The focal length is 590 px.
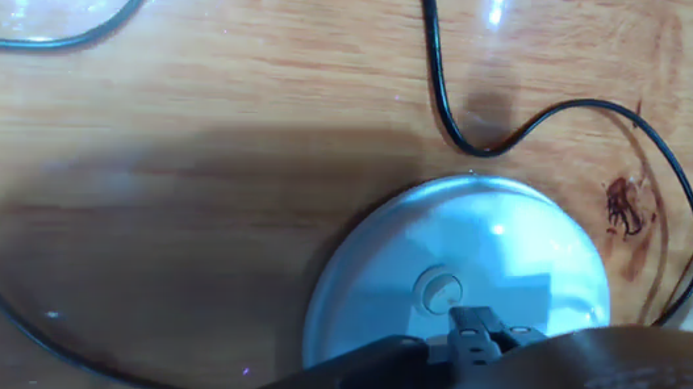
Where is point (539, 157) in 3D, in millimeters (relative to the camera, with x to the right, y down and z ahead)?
(93, -18, 283)

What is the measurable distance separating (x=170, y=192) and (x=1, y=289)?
6.8 centimetres

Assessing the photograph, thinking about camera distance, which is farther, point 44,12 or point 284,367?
point 284,367

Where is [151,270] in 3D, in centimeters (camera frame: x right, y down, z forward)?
(-7.6, 3.0, 23.9)

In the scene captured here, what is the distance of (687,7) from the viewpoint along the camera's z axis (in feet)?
0.942

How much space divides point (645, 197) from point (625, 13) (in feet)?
0.320

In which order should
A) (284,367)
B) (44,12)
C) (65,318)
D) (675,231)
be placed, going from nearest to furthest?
(44,12) → (65,318) → (284,367) → (675,231)

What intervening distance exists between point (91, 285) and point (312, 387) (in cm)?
14.9

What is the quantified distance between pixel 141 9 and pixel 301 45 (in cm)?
5.9

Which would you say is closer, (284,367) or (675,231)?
(284,367)

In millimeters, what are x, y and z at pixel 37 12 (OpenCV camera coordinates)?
(-103, -61, 204)

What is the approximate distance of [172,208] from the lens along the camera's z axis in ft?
0.771

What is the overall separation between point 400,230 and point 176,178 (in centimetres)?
8.9

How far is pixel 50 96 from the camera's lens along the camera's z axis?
0.695ft

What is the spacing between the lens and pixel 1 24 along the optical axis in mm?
202

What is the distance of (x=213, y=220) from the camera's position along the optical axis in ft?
0.791

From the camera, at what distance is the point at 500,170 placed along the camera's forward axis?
10.92 inches

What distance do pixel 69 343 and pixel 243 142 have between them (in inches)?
4.03

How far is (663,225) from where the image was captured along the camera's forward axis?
320 mm

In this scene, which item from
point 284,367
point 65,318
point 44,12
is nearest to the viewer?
point 44,12

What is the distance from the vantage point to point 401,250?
0.214 m

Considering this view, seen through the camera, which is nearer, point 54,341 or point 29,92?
point 29,92

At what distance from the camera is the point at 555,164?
0.287 meters
